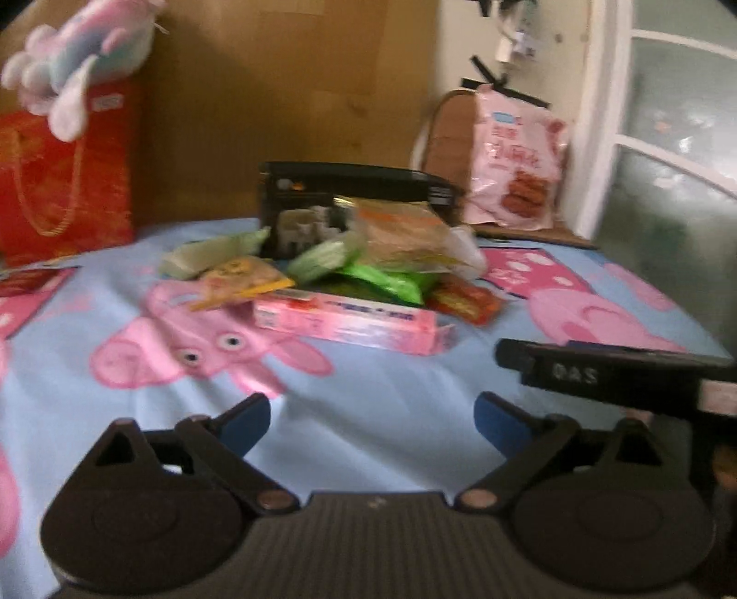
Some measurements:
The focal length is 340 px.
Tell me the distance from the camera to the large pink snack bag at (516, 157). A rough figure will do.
Somewhere near 46 centimetres.

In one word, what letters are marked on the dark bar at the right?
DAS

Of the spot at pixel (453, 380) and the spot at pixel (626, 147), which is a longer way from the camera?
The spot at pixel (626, 147), I'd say.

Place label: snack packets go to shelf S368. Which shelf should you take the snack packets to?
Shelf S368

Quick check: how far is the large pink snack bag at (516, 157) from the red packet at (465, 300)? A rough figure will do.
approx 34 centimetres

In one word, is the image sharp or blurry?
Blurry

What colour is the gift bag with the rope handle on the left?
Red

